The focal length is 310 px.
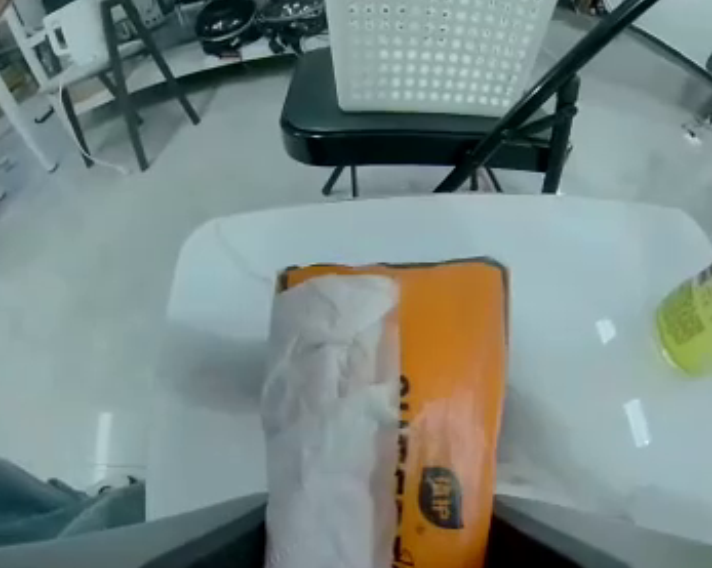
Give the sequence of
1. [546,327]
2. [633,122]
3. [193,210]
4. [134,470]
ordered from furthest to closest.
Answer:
[633,122], [193,210], [134,470], [546,327]

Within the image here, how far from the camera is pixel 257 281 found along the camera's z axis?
0.202 metres

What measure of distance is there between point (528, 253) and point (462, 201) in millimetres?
64

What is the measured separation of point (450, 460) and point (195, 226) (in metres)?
1.002

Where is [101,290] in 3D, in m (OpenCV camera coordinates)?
(-0.754, -0.010, 0.801)

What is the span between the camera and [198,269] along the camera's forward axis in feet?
0.695

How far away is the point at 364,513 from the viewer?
0.216ft

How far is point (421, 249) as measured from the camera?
0.682ft

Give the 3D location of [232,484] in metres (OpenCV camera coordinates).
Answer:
(-0.065, 0.098, 0.132)

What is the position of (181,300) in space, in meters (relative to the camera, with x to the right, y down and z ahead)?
(-0.117, 0.008, 0.198)

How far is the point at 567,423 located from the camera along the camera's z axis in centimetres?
13.5

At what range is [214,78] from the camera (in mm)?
1625

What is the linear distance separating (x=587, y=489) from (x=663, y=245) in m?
0.237

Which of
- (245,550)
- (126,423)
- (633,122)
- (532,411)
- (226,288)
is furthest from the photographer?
(633,122)

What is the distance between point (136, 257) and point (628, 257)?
1.101 m

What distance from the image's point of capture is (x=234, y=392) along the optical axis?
0.160 m

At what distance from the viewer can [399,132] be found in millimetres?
358

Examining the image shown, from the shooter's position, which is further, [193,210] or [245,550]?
[193,210]

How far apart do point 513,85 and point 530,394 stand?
0.364 m

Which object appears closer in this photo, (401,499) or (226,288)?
(401,499)

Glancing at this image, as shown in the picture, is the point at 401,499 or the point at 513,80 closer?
the point at 401,499

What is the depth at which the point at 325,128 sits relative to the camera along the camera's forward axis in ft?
1.186

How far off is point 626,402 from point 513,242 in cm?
13.1
